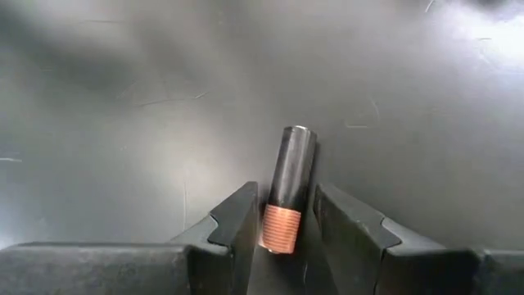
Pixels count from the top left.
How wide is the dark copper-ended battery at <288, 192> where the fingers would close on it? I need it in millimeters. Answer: Approximately 13 millimeters.
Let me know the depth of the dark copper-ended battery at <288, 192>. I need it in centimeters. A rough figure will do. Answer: Approximately 10 centimeters.
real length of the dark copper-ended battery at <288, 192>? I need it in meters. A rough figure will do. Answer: Approximately 0.05 meters.
